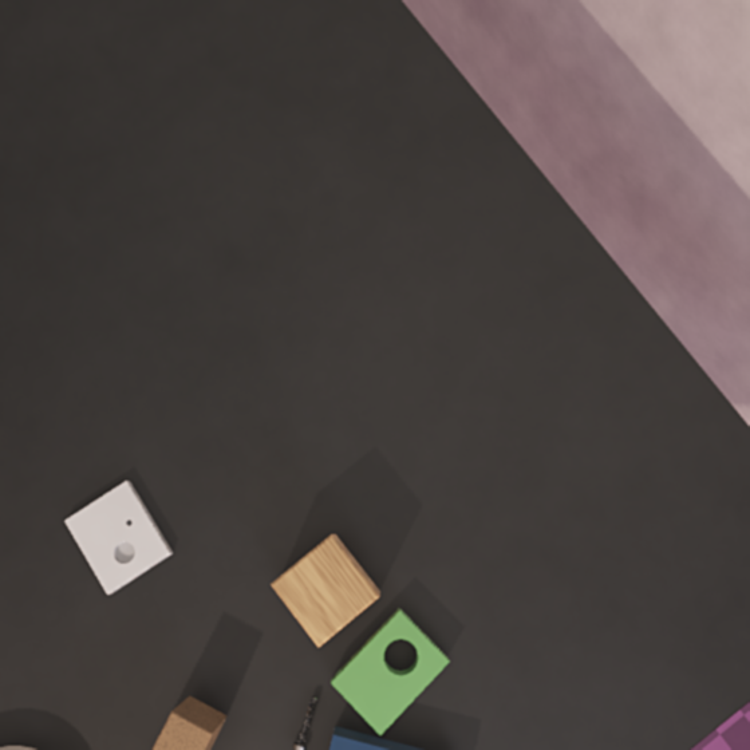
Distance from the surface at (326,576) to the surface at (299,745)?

About 12 cm

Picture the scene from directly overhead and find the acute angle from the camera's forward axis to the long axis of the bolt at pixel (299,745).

About 19 deg

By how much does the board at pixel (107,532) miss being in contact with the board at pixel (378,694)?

About 14 cm

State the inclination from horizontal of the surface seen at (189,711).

About 90 deg

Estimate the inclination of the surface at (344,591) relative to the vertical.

About 90 deg

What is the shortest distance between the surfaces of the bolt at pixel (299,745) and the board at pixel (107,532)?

About 14 cm

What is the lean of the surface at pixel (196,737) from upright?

About 90 deg

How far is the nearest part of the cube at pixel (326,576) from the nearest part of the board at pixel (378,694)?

About 2 cm

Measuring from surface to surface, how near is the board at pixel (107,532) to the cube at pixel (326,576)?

About 8 cm

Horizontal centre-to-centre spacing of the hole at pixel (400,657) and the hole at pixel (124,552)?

About 21 cm

